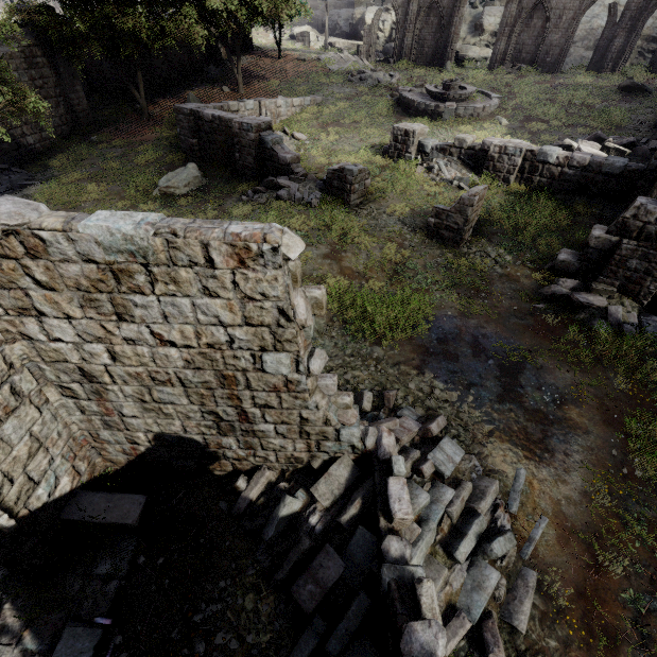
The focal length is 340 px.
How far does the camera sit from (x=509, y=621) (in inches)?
201

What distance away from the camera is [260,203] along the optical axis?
546 inches

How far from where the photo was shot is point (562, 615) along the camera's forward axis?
5190mm

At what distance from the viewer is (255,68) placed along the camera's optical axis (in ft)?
98.2

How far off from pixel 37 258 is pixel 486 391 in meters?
8.49

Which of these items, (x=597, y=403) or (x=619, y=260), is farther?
(x=619, y=260)

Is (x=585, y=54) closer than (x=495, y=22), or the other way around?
(x=585, y=54)

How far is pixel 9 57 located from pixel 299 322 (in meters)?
25.0

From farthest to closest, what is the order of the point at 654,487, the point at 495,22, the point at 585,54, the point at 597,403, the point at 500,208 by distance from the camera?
the point at 495,22 → the point at 585,54 → the point at 500,208 → the point at 597,403 → the point at 654,487

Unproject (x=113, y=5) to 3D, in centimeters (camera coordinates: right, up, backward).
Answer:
(-1101, 1646, -1707)

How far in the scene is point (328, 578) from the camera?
5.16m

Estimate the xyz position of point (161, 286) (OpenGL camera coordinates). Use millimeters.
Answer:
(-1936, 491, -3909)

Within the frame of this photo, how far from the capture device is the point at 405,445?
661 cm

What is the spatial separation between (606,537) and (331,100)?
27.5 metres

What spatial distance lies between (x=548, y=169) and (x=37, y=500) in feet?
59.2

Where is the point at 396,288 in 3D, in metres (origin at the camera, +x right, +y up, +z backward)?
(2.14, 1.28, -10.80)

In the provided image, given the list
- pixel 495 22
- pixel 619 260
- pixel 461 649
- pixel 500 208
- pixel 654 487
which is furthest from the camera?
pixel 495 22

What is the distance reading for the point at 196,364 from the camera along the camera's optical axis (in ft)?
15.5

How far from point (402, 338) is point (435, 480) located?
4030mm

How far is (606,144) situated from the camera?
13895mm

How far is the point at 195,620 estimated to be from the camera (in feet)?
16.9

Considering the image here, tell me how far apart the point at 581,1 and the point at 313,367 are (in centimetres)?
3581

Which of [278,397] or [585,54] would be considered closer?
[278,397]
